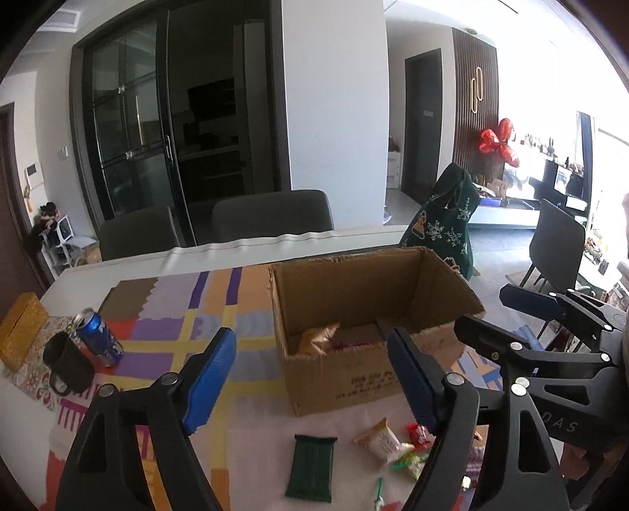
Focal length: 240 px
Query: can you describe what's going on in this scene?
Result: an open cardboard box sits on a white table covered with a colorful patchwork-style cloth, with several wrapped snacks scattered in front of it. a drink can, a dark mug and a yellowish box are on the left, and black gripper arms with blue pads reach in from the bottom. behind the table there are dark chairs, a dark-framed glass door and a bright room with a red balloon.
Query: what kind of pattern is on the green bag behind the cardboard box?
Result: it has white snowflake-like shapes on it.
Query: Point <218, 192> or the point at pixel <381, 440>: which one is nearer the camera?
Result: The nearer one is the point at pixel <381, 440>.
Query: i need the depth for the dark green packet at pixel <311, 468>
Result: Maybe 20.9 cm.
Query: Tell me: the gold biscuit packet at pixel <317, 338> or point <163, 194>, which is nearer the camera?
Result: The gold biscuit packet at pixel <317, 338>, it seems.
